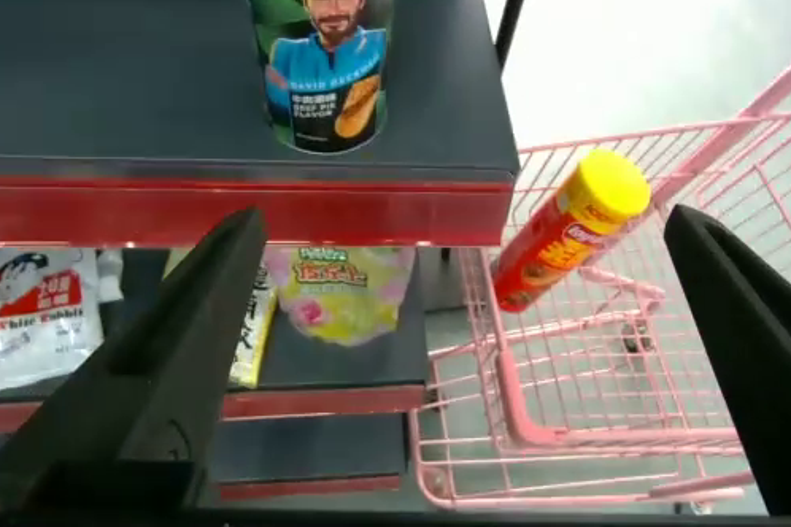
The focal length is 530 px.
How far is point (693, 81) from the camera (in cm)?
185.6
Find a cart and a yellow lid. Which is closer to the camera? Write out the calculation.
Cart: at (602, 394), depth ≈ 117.4 cm
Yellow lid: at (612, 178), depth ≈ 44.7 cm
Depths: 44.7 < 117.4
Answer: yellow lid
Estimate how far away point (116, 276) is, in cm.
64.0
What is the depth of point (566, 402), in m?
1.17
